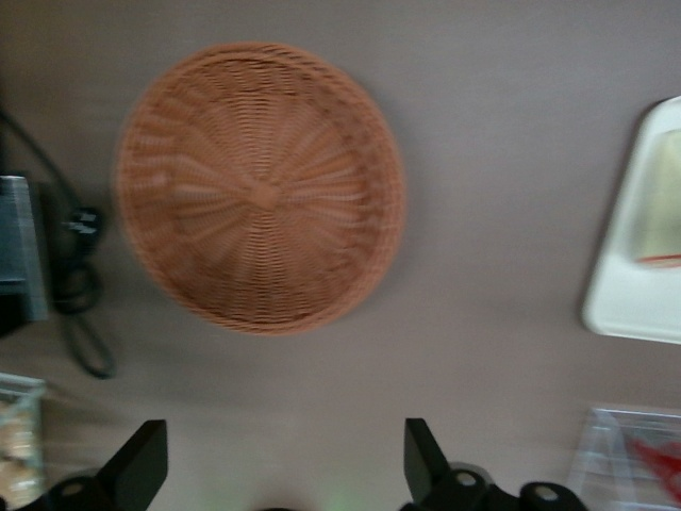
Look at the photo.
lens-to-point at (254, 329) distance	451 mm
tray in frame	Yes
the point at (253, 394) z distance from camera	534 mm
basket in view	Yes
